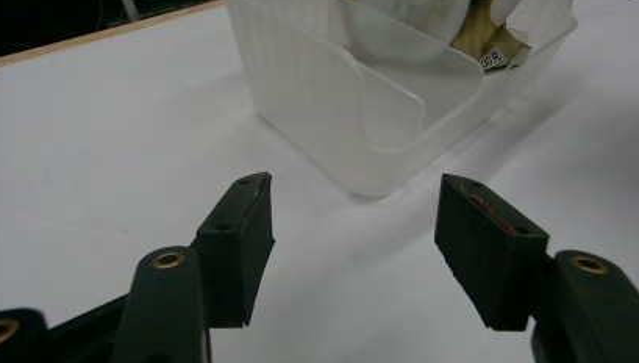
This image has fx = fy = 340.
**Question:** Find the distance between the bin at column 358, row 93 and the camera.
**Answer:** 15 cm

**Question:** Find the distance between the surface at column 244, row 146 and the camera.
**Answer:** 23 cm

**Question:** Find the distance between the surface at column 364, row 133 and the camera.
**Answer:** 16 cm

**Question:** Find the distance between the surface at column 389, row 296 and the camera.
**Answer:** 17 cm

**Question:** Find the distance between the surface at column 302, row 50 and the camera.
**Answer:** 16 cm

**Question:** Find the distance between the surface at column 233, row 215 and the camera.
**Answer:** 8 cm

